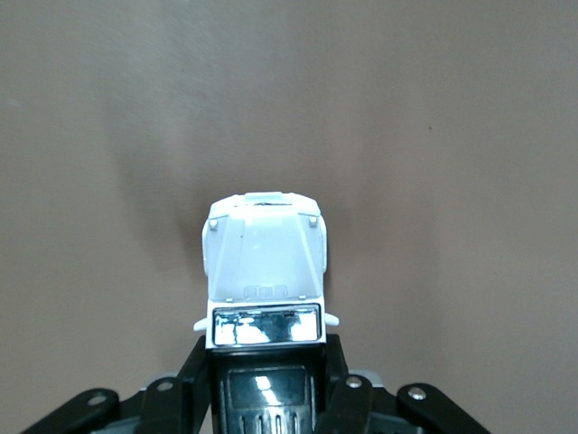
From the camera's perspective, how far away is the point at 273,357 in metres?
0.14

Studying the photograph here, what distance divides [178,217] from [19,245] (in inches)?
2.96

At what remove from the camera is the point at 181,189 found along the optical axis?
0.553 ft

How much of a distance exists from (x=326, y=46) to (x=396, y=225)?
0.10 meters

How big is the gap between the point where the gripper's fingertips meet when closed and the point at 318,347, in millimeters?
36

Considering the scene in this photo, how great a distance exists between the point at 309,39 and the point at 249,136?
0.177 ft

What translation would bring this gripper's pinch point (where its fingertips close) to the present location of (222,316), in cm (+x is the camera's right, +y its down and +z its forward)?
(-1.7, -2.4, -2.5)

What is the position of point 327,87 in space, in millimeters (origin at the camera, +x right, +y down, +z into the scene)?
(17, -65, 169)

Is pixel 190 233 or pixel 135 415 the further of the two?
pixel 190 233

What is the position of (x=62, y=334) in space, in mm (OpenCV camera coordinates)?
(-114, 56, 172)

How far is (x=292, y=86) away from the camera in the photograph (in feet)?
0.55

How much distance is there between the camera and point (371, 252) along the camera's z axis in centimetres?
18.4

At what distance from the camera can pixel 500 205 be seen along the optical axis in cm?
18.8

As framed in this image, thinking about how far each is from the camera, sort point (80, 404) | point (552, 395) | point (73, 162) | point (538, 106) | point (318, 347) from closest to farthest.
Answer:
point (80, 404), point (318, 347), point (73, 162), point (538, 106), point (552, 395)

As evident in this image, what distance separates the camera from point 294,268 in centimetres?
14.4

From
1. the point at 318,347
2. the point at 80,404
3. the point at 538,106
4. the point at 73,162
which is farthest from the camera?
the point at 538,106

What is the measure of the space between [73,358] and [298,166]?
0.486 ft

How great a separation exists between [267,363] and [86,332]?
0.10 metres

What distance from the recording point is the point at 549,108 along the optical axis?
18.3 centimetres

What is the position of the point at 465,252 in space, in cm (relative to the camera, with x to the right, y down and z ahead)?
(9.5, 1.7, 18.9)

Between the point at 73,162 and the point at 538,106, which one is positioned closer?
the point at 73,162

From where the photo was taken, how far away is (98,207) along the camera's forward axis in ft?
0.54

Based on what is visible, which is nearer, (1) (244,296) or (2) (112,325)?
(1) (244,296)

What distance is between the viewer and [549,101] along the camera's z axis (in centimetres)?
18.2

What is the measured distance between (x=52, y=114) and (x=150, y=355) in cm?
12.5

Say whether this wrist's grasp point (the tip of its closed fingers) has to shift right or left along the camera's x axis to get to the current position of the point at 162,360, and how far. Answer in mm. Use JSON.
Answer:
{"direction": "left", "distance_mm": 57}

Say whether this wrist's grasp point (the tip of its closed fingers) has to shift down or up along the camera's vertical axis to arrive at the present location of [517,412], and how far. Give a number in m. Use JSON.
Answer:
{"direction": "down", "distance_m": 0.053}
